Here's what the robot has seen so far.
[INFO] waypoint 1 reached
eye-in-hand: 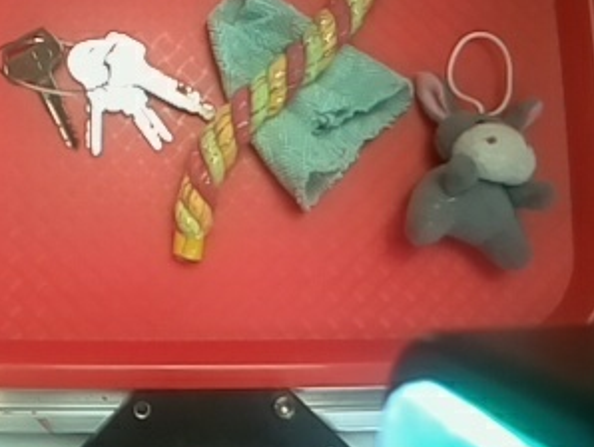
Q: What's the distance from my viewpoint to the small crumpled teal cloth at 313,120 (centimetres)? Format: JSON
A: {"answer_cm": 28.7}
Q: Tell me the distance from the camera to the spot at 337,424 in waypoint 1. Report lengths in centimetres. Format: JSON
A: {"answer_cm": 29.7}
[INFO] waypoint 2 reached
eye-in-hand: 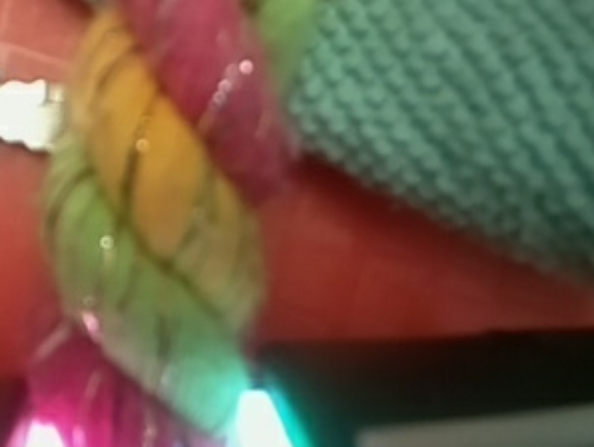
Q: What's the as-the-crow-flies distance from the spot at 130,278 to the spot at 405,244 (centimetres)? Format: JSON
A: {"answer_cm": 3.2}
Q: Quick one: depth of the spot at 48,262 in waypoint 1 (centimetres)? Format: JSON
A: {"answer_cm": 27.4}
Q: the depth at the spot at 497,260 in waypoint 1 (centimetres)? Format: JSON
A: {"answer_cm": 30.0}
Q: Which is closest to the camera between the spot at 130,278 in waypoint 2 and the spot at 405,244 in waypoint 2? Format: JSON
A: {"answer": "spot at 130,278 in waypoint 2"}
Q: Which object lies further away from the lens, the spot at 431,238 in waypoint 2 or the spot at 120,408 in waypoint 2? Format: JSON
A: {"answer": "spot at 431,238 in waypoint 2"}
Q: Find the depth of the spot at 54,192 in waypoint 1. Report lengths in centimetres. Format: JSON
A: {"answer_cm": 27.6}
